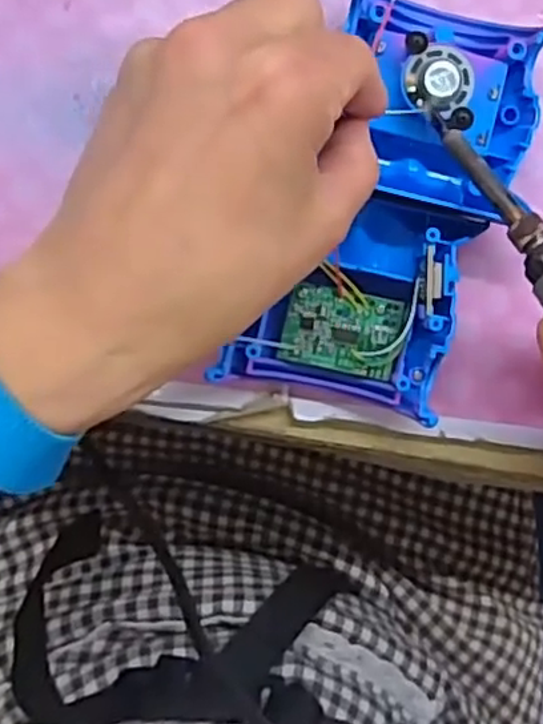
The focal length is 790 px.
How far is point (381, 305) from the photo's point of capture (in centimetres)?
29.8

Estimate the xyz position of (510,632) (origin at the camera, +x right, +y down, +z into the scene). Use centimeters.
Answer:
(14.0, 15.5, 47.3)

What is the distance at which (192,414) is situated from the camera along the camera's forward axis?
321 millimetres

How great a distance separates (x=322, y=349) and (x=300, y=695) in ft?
0.572

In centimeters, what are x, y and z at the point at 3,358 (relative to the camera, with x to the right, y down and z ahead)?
(-6.4, -0.2, 20.9)

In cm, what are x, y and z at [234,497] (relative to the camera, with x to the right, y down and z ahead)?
(-1.8, 7.4, 47.9)

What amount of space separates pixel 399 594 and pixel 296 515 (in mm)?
75

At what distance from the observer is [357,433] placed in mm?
326

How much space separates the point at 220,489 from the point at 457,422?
7.90 inches

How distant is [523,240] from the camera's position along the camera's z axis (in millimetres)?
248

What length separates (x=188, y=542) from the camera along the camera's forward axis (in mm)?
483

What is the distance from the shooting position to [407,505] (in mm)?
493

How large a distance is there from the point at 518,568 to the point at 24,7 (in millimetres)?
409

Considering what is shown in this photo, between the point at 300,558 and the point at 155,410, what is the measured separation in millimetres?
191

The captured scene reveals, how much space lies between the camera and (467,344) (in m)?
0.315

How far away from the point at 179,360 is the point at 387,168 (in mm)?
136

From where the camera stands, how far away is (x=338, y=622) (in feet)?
1.365

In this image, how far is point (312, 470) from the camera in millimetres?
488
